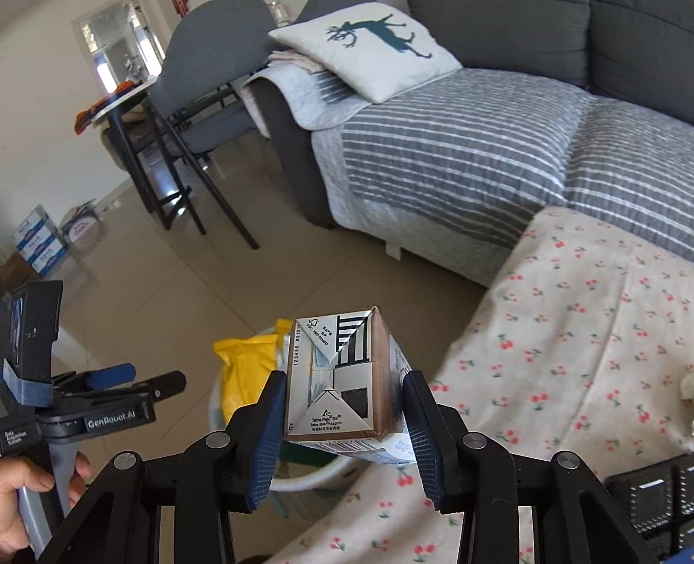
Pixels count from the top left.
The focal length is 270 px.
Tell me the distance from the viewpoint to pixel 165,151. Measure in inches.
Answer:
33.6 in.
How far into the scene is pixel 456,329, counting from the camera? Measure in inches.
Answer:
24.8 in.
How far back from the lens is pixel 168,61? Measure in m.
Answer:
0.544 m.
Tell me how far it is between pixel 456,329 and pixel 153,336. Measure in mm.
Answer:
863 mm.
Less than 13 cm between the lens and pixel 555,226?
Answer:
No.
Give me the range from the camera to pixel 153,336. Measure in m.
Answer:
0.846 m.
